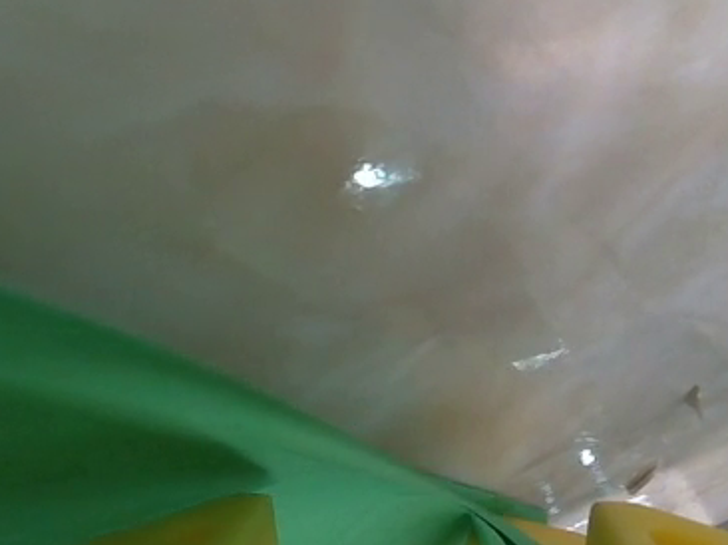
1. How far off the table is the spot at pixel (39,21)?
It's 0.0 centimeters up.
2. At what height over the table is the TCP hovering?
The drop is 2.6 centimeters.
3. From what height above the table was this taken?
The camera is at 5.6 centimeters.
